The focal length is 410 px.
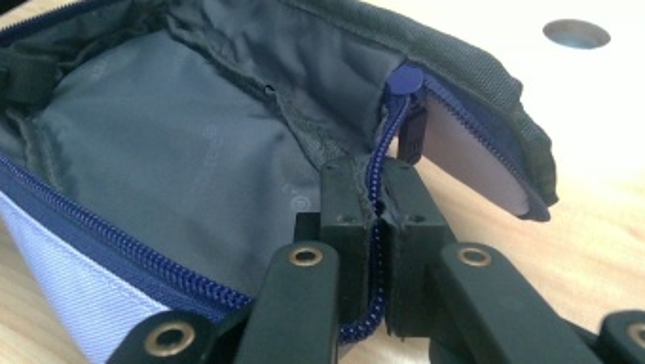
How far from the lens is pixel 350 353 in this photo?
191 mm

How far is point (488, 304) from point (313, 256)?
29 mm

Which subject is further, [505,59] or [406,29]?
[505,59]

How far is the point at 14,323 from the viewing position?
8.53 inches

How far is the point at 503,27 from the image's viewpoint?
0.343 meters

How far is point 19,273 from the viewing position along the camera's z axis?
23.5cm

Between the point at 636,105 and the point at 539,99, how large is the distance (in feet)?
0.201

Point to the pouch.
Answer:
(165,148)

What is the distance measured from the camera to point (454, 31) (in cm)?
34.5

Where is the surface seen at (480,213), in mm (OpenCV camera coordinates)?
(89, 17, 230)

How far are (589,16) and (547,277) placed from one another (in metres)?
0.263

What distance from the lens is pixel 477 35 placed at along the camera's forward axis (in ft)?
1.115

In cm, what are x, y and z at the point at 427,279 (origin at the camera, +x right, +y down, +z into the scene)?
(2.0, 1.8, 7.7)

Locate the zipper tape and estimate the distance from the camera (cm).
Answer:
[376,273], 8.6 cm

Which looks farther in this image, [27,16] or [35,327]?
[27,16]

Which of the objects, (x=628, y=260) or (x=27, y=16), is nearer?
(x=628, y=260)

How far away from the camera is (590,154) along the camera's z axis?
0.249 metres

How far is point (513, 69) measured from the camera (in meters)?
0.308

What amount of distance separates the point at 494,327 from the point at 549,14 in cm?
38.2
